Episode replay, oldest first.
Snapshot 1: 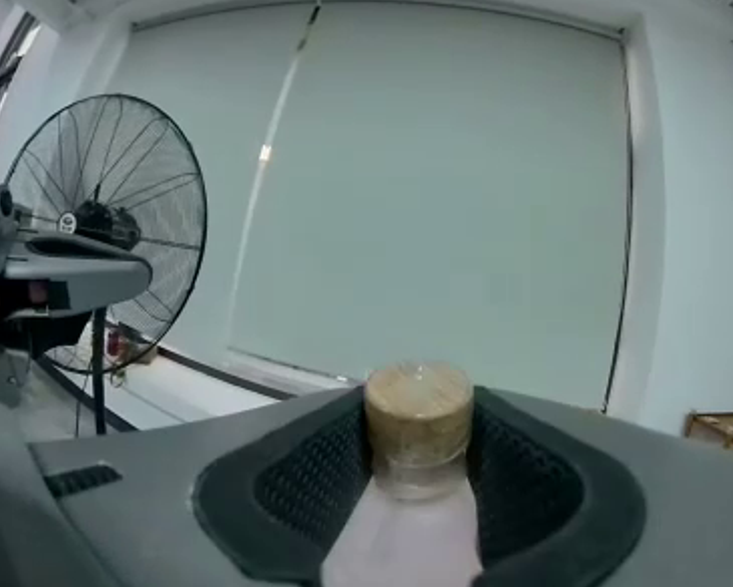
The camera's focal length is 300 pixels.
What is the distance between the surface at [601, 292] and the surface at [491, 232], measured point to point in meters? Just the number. 0.557
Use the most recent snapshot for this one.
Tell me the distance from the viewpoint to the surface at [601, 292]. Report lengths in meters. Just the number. 1.058
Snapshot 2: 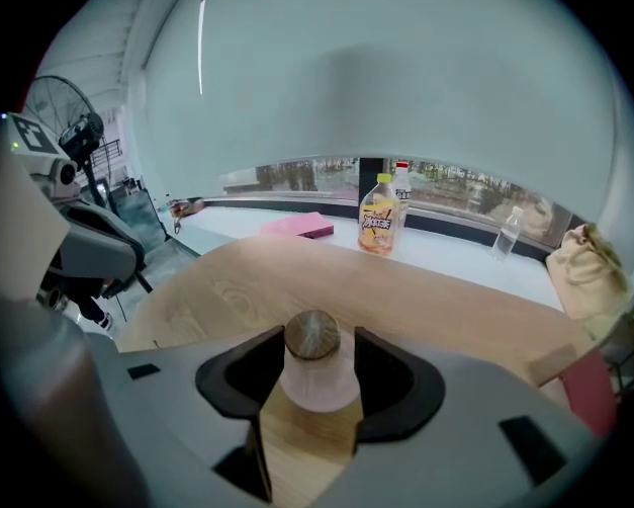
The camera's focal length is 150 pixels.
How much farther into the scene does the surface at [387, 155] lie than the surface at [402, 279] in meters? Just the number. 0.116
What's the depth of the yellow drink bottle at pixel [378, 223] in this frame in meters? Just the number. 0.349
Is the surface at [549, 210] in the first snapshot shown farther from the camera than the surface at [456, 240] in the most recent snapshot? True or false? True.
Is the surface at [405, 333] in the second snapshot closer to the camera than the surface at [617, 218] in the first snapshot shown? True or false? True.
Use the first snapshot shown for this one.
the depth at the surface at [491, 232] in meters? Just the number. 1.143
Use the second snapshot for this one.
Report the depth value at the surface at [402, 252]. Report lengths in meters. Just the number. 0.398
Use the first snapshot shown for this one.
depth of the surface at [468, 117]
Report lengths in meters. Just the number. 1.118
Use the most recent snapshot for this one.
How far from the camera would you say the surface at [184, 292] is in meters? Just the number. 0.257
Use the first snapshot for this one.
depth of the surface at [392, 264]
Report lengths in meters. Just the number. 1.243
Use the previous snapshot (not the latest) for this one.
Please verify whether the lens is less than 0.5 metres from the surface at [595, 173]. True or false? False.
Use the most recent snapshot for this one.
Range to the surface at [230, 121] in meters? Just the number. 0.500
